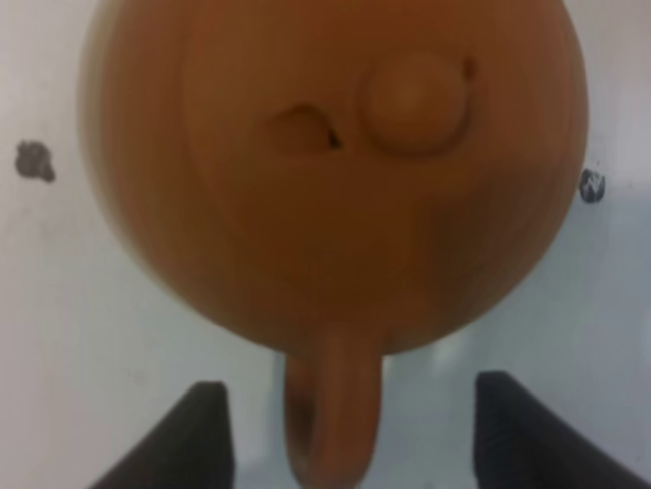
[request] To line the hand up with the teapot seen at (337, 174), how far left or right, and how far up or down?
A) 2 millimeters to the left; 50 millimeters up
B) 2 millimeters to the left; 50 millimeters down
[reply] A) 2 millimeters to the left; 50 millimeters up
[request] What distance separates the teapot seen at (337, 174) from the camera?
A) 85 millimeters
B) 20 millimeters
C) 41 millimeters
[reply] A) 85 millimeters
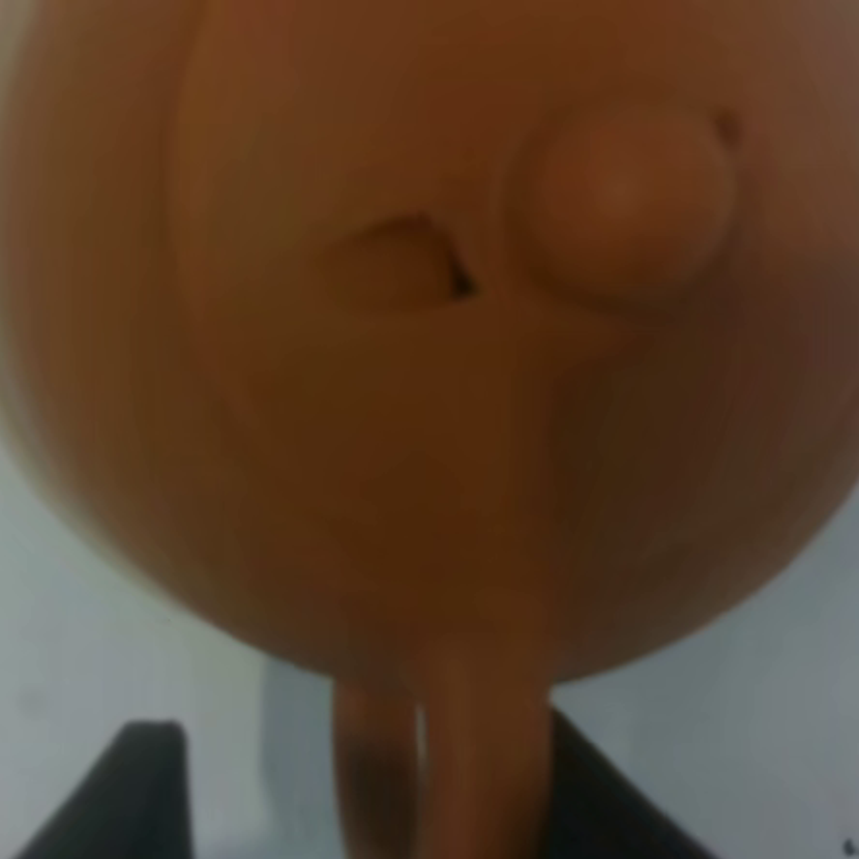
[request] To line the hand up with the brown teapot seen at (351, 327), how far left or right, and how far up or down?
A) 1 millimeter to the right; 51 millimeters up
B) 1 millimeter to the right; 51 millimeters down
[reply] A) 1 millimeter to the right; 51 millimeters up
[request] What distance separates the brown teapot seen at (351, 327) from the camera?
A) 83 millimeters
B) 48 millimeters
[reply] A) 83 millimeters
